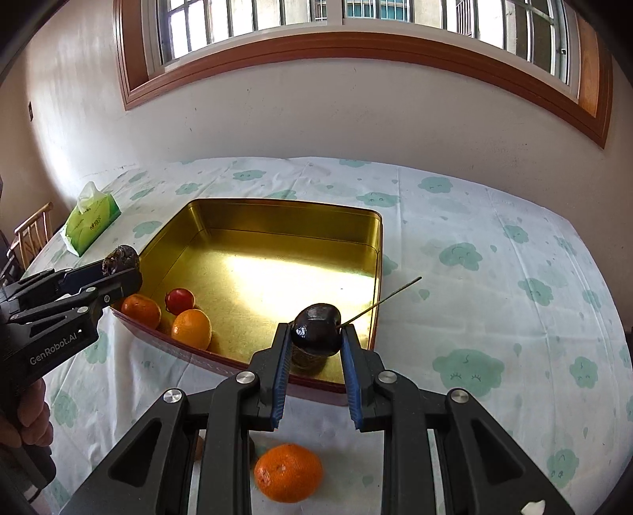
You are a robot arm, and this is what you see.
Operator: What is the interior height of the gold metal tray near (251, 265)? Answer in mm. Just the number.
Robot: 45
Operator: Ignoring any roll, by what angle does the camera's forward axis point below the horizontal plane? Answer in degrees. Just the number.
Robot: 44
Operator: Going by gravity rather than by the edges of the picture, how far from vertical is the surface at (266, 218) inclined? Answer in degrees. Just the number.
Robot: 2
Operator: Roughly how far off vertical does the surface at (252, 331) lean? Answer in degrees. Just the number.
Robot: 90
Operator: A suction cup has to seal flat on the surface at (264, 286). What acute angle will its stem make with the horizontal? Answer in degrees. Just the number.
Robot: 90
